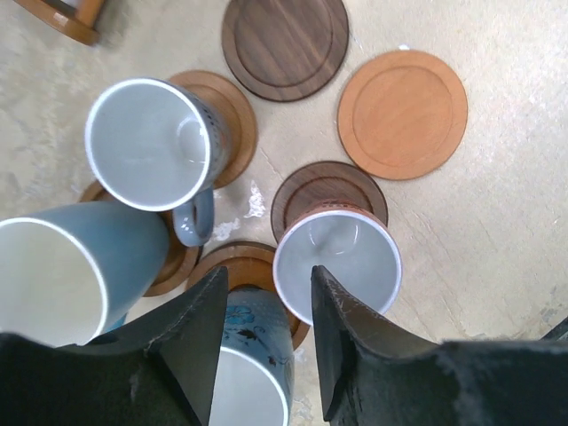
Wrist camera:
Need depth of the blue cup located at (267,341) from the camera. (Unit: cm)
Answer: 20.1 cm
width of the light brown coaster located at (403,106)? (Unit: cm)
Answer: 8.9 cm
